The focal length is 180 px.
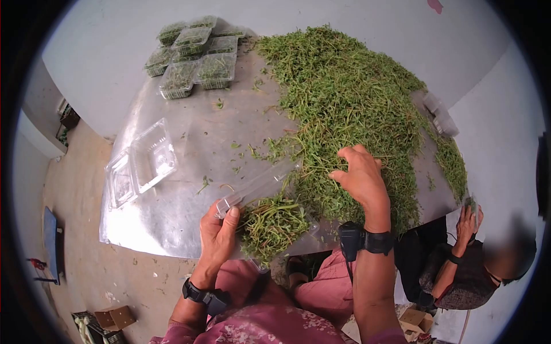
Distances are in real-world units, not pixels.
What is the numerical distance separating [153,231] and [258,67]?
1.795 ft

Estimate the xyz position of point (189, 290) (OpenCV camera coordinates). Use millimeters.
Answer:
(-167, 206, 238)

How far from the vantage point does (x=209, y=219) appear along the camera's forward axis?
0.837 ft

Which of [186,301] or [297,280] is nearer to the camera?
[186,301]

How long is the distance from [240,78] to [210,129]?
202mm

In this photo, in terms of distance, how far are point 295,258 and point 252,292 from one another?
0.34m

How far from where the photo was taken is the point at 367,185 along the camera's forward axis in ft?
0.81

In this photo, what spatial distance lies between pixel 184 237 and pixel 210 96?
36.1 centimetres

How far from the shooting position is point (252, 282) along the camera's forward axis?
1.294 ft

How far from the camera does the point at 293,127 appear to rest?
425 millimetres

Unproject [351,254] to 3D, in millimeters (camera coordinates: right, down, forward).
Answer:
(119, 132, 264)

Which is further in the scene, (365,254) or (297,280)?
(297,280)

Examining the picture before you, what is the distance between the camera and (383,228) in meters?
0.23

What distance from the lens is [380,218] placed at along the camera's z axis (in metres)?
0.23

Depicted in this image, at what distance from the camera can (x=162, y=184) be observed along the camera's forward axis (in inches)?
12.76

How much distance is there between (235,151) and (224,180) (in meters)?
0.07

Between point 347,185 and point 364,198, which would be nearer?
point 364,198

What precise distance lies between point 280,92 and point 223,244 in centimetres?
41.6

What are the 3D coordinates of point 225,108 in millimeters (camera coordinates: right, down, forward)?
(-145, -178, 413)

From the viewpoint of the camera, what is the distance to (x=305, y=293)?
0.36 meters

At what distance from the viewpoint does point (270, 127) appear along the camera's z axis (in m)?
0.41
